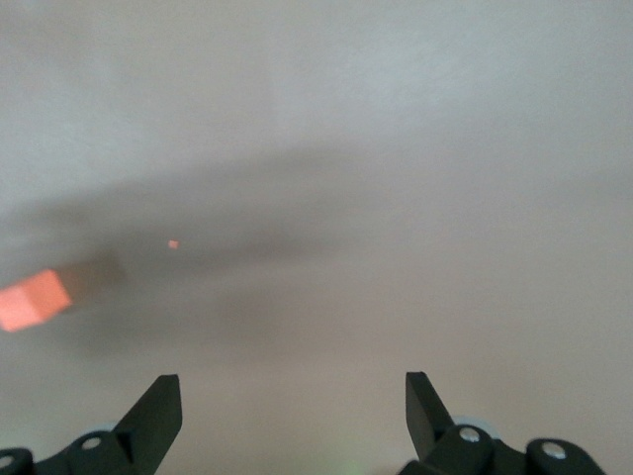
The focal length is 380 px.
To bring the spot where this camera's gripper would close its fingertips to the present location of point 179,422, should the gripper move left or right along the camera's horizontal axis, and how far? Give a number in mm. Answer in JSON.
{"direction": "left", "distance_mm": 45}

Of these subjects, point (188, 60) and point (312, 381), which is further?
point (312, 381)

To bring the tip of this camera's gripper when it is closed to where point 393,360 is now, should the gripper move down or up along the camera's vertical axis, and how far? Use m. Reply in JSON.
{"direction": "down", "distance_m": 0.130}

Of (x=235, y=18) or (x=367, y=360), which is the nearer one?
(x=235, y=18)

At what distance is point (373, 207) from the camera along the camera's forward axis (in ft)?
1.72

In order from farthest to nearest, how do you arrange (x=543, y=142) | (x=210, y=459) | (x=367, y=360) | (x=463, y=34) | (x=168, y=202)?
(x=210, y=459) > (x=367, y=360) > (x=168, y=202) > (x=543, y=142) > (x=463, y=34)

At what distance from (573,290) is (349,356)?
13.28 inches

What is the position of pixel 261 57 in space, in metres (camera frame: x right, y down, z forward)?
(-0.072, -0.227, 0.477)

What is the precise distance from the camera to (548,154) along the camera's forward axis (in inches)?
19.04

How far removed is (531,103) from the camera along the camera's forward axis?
0.47 metres

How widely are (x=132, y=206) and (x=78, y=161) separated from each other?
9.5 cm

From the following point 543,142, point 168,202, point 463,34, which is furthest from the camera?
point 168,202

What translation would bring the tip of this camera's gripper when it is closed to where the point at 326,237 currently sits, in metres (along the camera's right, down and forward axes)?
(0.022, -0.063, 0.380)

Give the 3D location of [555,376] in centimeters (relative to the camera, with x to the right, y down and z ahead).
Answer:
(36.2, 21.1, 58.1)

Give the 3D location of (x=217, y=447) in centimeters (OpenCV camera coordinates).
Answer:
(-18.4, 37.7, 68.5)

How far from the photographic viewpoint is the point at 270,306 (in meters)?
0.58

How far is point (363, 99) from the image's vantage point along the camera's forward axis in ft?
1.58

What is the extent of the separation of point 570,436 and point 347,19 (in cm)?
70.9

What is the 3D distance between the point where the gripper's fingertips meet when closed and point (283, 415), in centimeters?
54.2

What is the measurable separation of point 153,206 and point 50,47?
0.24m

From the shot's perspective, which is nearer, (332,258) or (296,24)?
(296,24)

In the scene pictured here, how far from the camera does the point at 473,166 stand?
0.50 m

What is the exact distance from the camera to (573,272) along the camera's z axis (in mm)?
528

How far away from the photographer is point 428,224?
1.723 feet

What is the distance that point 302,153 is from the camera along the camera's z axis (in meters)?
0.51

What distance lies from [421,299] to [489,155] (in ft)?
0.72

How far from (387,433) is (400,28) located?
61.1cm
